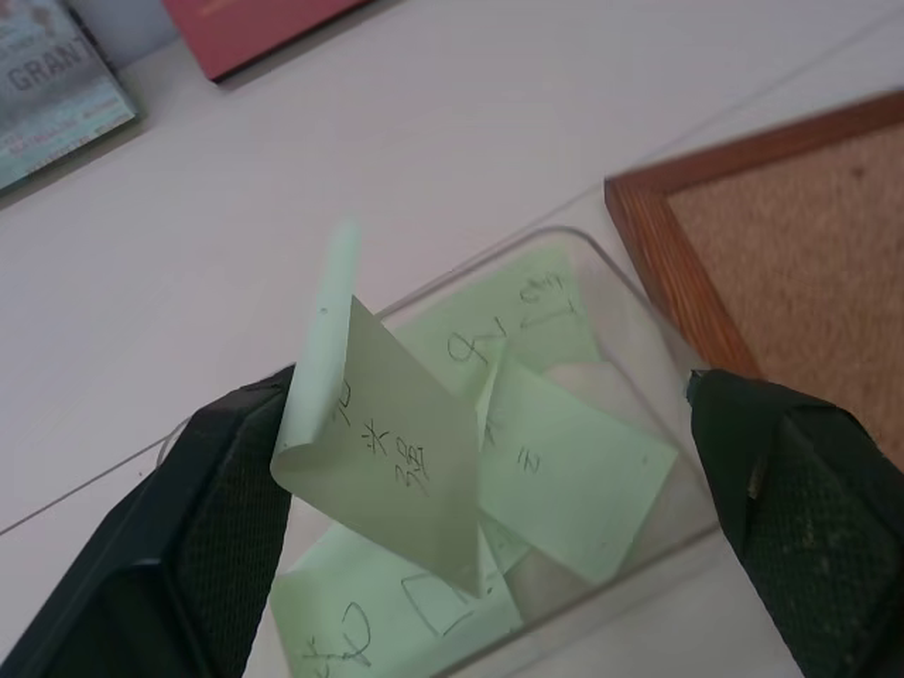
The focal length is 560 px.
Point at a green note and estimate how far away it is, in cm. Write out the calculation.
Pixel: (572, 479)
Edges: (486, 434), (643, 521)
Size in pixels = √((643 - 486)² + (521 - 434)²) = 179 px
Real size ≈ 5.7 cm
Distance from the camera = focal length · real size / size in pixels = 560 · 5.7 / 179 = 17.8 cm
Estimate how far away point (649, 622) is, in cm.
16.0
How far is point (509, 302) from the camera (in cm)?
23.3
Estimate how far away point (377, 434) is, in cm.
10.2
